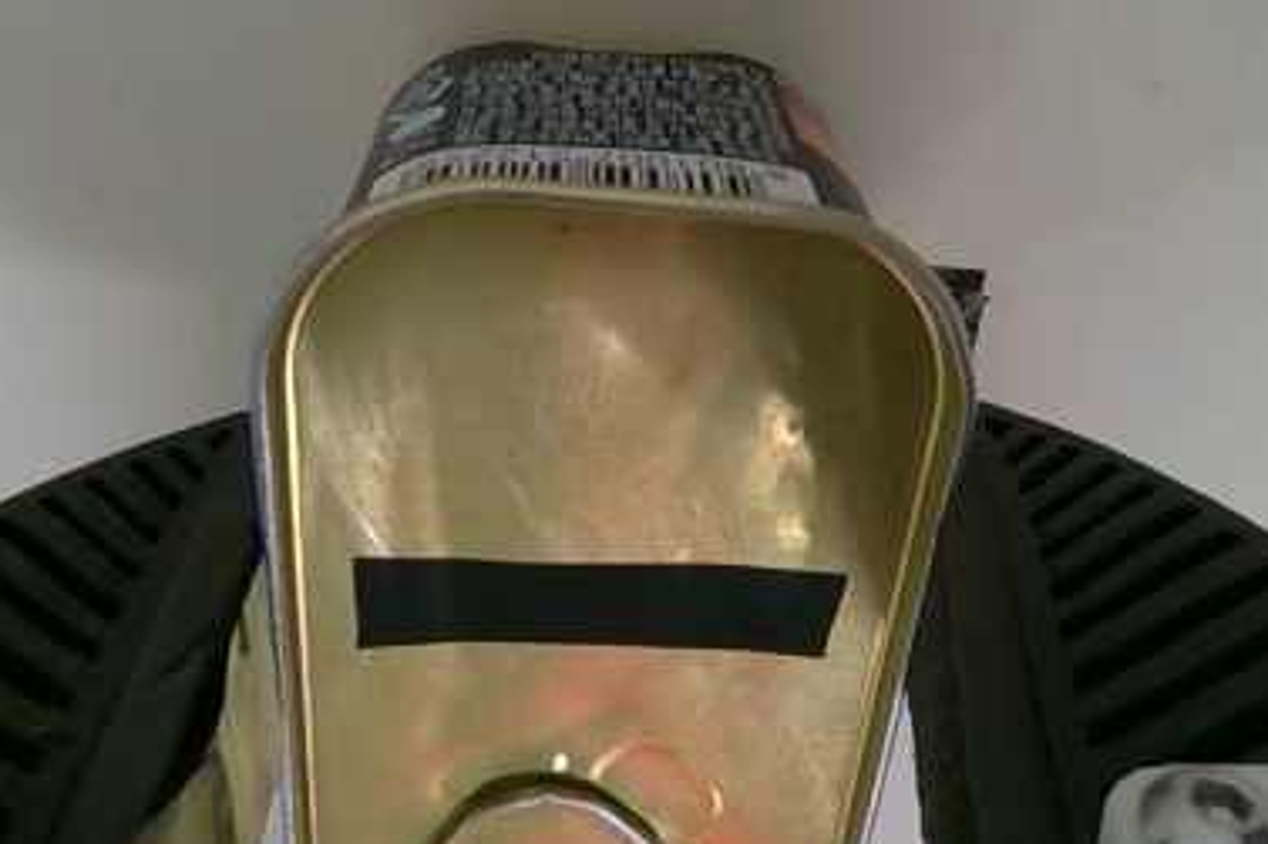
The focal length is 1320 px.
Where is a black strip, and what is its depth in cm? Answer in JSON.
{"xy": [415, 600], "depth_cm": 10.6}
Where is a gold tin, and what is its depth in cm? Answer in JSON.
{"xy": [610, 452], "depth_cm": 10.4}
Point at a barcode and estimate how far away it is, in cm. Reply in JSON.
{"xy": [586, 166], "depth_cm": 10.0}
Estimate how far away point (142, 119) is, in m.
0.141
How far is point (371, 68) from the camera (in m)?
0.140
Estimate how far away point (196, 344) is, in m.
0.153
